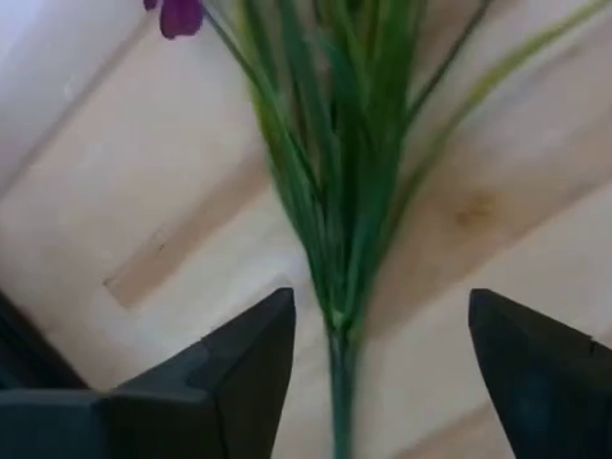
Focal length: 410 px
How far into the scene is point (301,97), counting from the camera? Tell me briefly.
Roughly 138 mm from the viewpoint.
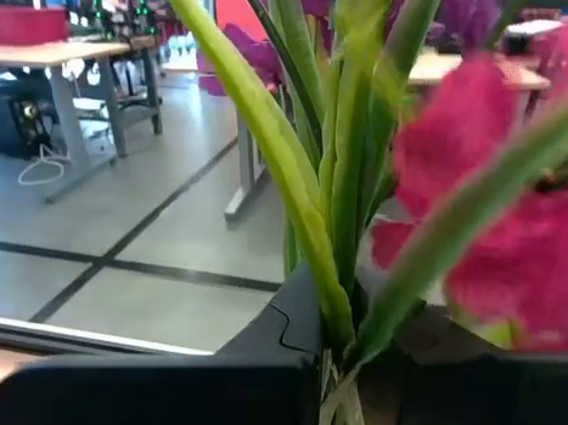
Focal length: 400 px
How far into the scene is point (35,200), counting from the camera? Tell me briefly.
Roughly 2528 mm from the viewpoint.
